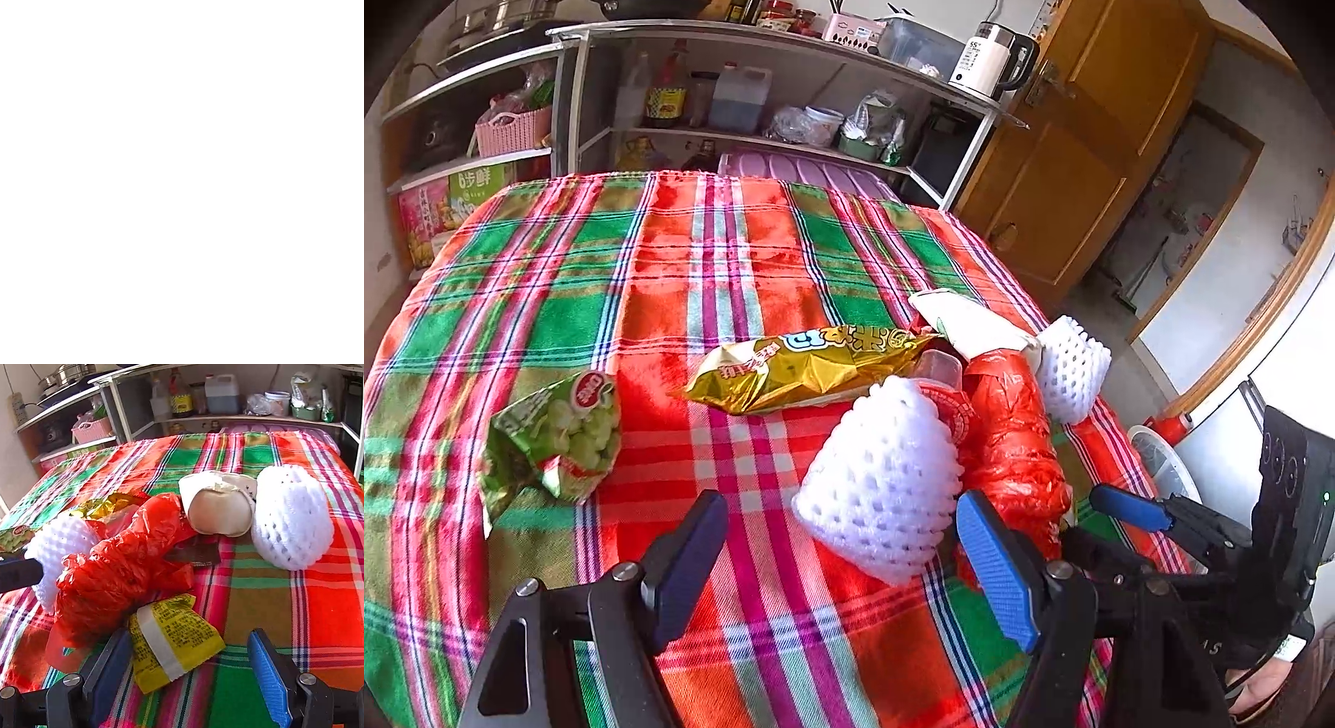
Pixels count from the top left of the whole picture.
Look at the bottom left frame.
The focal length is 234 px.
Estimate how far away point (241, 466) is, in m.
0.273
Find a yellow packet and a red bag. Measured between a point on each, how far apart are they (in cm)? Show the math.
Yellow packet: at (170, 639), depth ≈ 12.1 cm
Red bag: at (121, 567), depth ≈ 13.0 cm
Offset in the image plane ≈ 4.8 cm
Depth offset = 13.0 - 12.1 = 0.9 cm
Total distance = √(offset in the image plane² + depth offset²) = √(4.8² + 0.9²) = 4.9 cm
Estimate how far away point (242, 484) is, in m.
0.194
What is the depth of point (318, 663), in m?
0.112
